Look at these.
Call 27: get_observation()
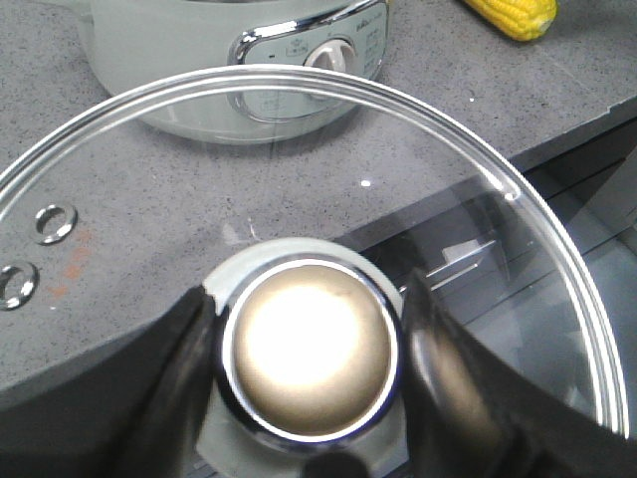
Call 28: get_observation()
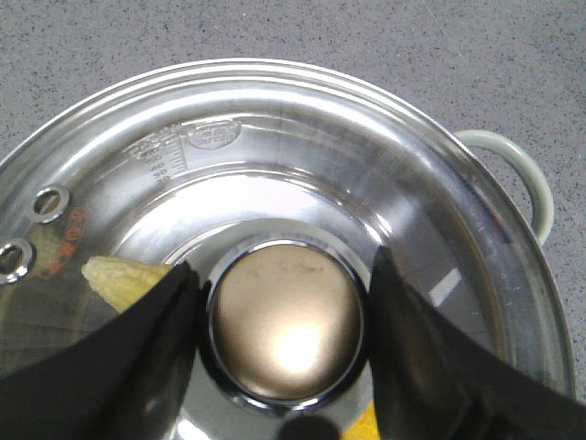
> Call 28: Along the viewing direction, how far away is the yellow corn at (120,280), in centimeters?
around 21.3 cm
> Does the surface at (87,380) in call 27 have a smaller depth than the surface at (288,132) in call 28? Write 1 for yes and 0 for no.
1
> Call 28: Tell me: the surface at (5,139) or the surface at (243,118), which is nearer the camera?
the surface at (243,118)
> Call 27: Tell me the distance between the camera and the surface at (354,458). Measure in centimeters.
around 9.5 cm
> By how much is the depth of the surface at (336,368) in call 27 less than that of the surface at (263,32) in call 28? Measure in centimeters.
28.0 cm
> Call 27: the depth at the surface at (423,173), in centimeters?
around 39.1 cm
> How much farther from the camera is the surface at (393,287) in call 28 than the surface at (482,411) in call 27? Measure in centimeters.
2.7 cm
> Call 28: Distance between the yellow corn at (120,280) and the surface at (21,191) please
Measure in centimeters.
around 6.2 cm
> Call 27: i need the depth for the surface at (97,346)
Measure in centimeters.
around 29.4 cm
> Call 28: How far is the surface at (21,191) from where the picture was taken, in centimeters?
around 17.1 cm
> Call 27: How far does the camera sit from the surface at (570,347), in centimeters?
around 19.7 cm
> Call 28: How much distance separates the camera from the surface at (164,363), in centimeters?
around 8.9 cm
